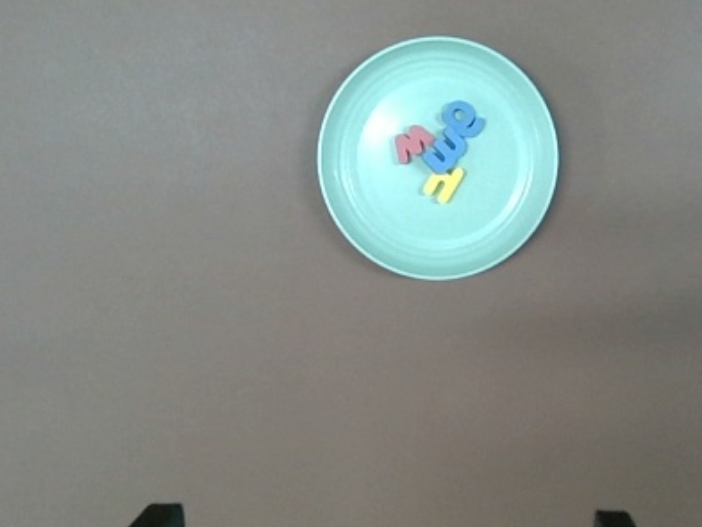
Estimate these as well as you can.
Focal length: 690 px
camera-to-point at <618, 197> distance (cm): 58.6
the point at <188, 274> z distance from camera (cm): 63.9
camera depth of the point at <199, 340> (cm): 64.9
